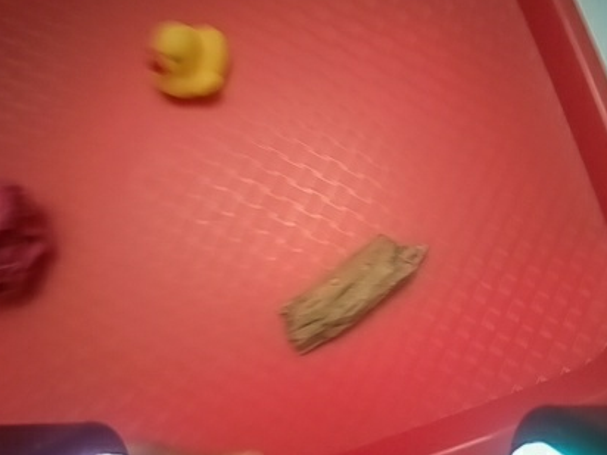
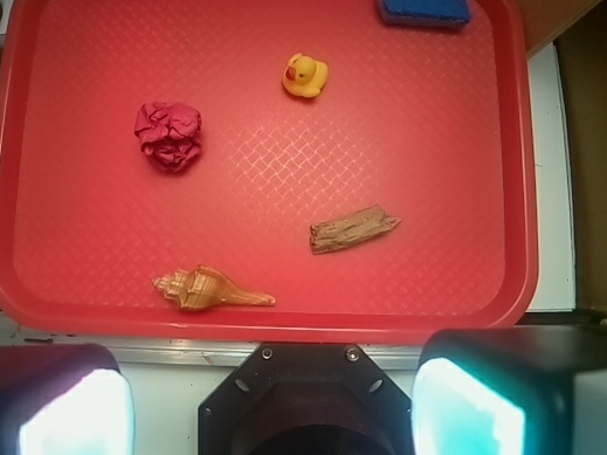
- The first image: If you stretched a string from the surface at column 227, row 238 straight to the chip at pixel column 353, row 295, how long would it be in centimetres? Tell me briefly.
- Close to 6.1 cm.
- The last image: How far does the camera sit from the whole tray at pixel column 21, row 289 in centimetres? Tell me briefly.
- 27.3 cm from the camera.
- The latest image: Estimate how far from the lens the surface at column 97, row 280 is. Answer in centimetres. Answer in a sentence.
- It's 28.2 cm away.
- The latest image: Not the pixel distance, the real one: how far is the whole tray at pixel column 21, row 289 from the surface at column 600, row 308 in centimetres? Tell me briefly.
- Roughly 45.0 cm in a straight line.
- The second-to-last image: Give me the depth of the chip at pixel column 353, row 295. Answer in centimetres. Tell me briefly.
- About 21.0 cm from the camera.
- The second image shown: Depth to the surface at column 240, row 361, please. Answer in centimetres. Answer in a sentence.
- The camera is 28.9 cm from the surface at column 240, row 361.
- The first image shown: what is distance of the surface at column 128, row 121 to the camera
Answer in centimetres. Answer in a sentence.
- Its depth is about 23.0 cm.
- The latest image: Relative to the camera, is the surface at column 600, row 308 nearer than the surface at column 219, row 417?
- No.
